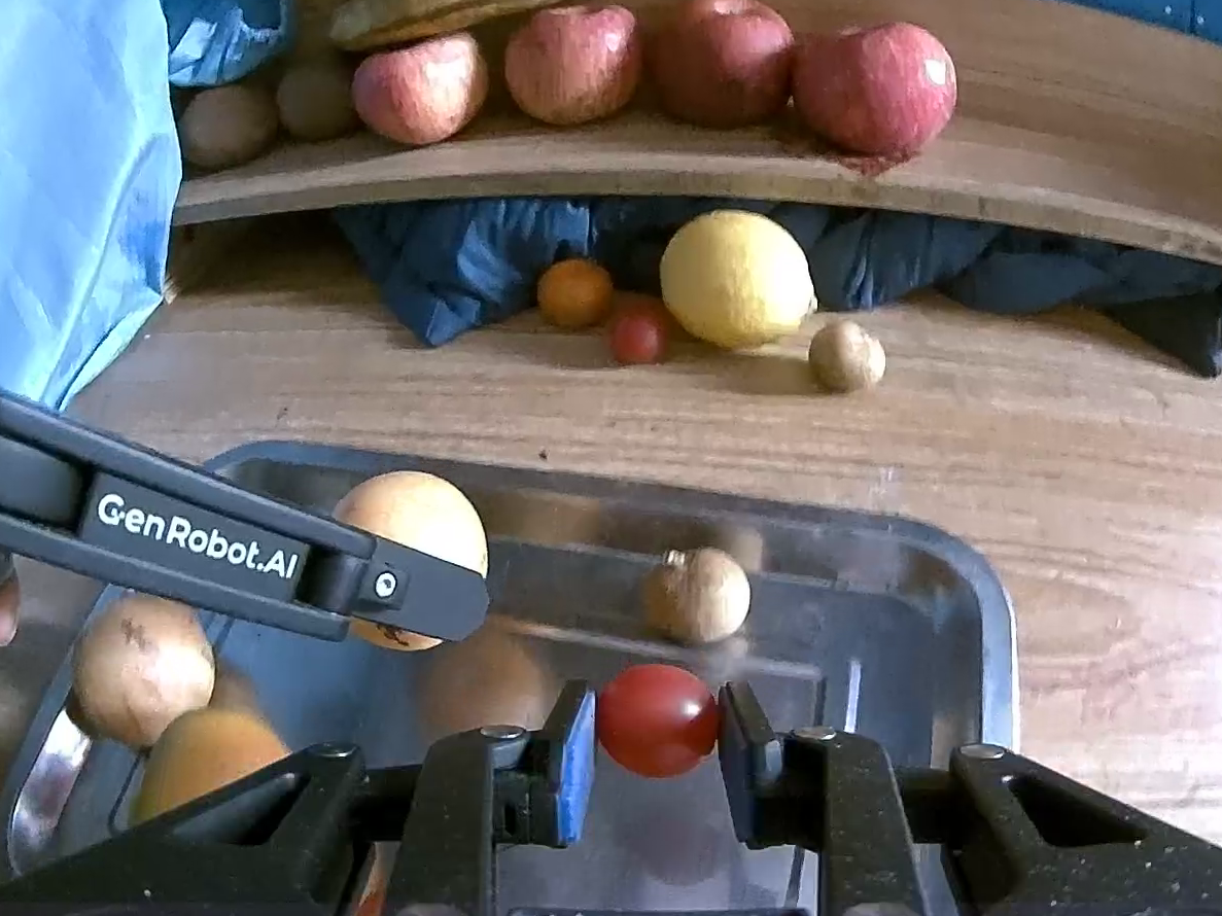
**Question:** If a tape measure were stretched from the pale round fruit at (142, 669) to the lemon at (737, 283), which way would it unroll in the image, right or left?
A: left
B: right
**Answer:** B

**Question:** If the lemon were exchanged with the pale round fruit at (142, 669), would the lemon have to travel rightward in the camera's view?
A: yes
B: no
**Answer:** B

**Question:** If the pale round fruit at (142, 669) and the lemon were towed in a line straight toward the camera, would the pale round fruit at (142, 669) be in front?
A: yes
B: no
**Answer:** A

